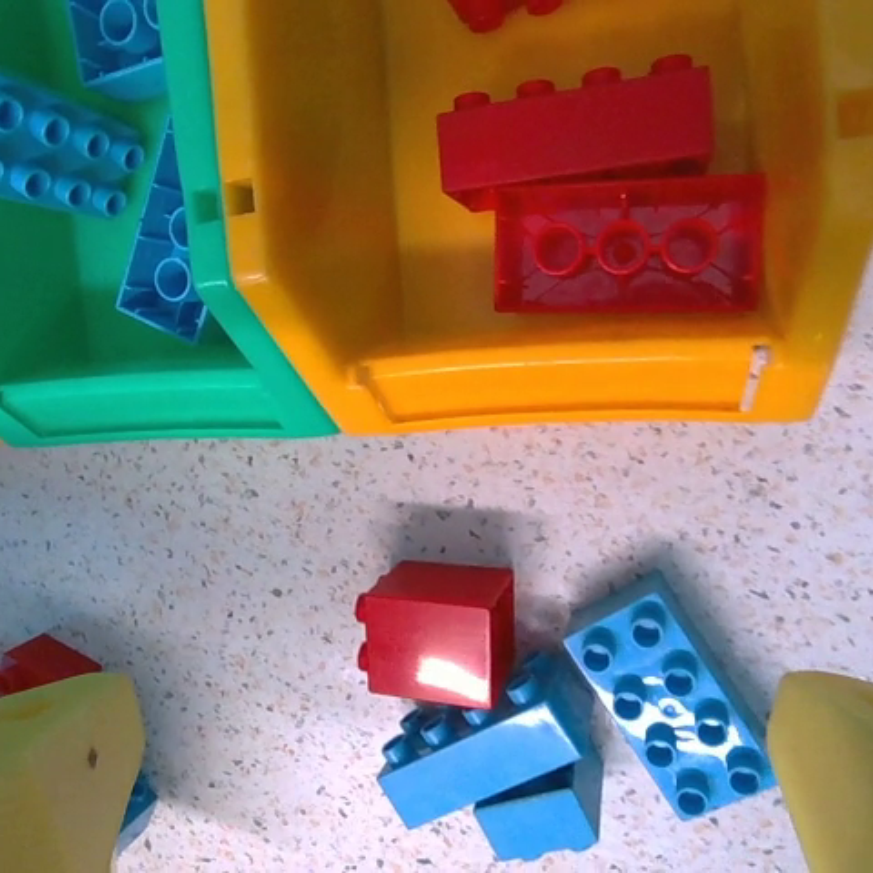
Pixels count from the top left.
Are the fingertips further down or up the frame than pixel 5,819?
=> The fingertips are further up in the frame.
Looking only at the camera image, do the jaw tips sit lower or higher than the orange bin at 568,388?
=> In the camera image, the jaw tips appear lower than the orange bin at 568,388.
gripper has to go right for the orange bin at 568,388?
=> yes
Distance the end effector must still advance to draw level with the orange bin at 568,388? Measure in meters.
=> Along the gripper's pointing direction, the orange bin at 568,388 lies ahead of the fingertips by 0.09 meters.
